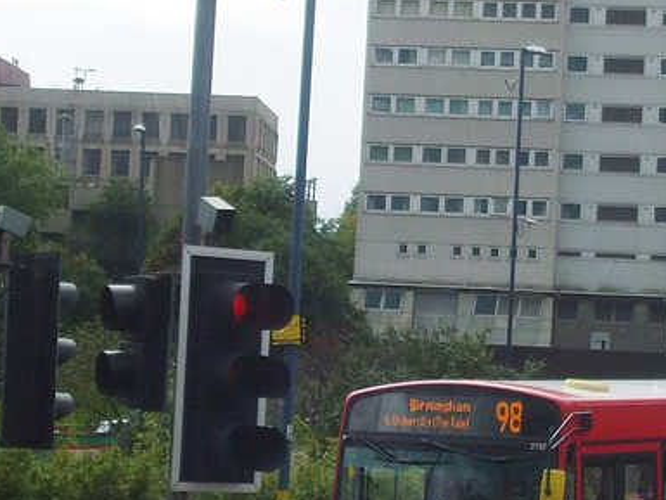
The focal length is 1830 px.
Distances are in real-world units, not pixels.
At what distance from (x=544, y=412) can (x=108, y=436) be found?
21.5m

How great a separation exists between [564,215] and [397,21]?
35.6 ft

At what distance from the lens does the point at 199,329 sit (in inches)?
355

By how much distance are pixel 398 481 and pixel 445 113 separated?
6036 centimetres

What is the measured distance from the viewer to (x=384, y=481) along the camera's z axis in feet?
56.5

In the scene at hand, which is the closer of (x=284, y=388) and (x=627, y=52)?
(x=284, y=388)

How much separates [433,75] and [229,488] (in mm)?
68466

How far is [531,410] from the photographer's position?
16328 mm

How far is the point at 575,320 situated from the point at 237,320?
228 feet

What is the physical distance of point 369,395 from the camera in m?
17.7

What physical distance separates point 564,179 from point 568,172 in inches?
13.0

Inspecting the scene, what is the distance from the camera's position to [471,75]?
250 feet

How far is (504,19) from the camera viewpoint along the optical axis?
76417 mm

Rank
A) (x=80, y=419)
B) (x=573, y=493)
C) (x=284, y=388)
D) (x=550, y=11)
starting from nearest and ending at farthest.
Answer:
1. (x=284, y=388)
2. (x=573, y=493)
3. (x=80, y=419)
4. (x=550, y=11)

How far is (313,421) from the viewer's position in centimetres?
3630

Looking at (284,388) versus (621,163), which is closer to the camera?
(284,388)

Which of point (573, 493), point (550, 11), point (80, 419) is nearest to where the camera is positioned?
point (573, 493)

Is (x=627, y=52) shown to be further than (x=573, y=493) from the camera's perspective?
Yes

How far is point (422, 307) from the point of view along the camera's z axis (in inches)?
3060

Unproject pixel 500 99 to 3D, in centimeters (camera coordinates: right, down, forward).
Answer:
(701, -629, 7608)

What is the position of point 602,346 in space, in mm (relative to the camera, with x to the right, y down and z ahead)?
(11376, 4082, 76782)

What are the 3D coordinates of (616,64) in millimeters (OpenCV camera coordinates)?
(11987, -7820, 76845)

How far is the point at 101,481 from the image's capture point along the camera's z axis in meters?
24.5
